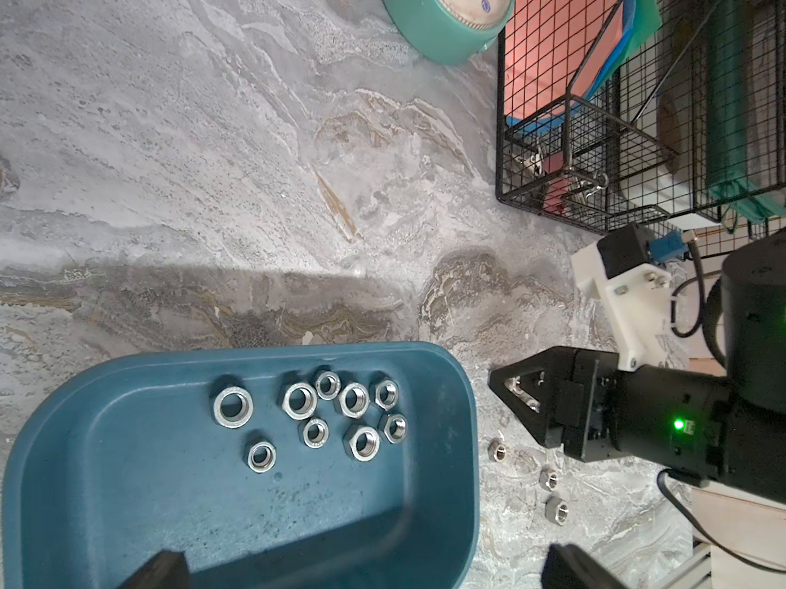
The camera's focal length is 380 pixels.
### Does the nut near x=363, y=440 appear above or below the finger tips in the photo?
above

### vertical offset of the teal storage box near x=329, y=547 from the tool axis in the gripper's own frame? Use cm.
15.4 cm down

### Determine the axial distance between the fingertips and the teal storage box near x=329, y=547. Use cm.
11.8 cm

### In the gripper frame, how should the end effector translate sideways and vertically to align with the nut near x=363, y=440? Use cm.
0.2 cm to the left, 10.0 cm down

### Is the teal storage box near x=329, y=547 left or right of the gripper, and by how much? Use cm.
2.6 cm to the left

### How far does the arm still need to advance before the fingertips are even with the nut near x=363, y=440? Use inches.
6.4 in

